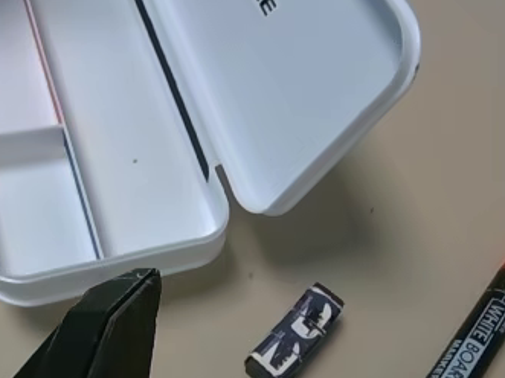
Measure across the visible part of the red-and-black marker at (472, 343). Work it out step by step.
True size ~ 1.6 cm
Edge pixels: (457, 334), (493, 356)
Size in pixels = sqrt((493 - 457)**2 + (356 - 334)**2) = 42 px
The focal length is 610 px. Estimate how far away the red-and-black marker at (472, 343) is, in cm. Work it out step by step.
Depth = focal length * true size / size in pixels = 610 * 1.6 / 42 = 23.2 cm
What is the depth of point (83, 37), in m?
0.270
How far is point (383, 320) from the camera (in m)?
0.243
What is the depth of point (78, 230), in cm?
22.8
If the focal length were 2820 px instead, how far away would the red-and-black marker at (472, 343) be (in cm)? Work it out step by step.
Depth = focal length * true size / size in pixels = 2820 * 1.6 / 42 = 107.4 cm
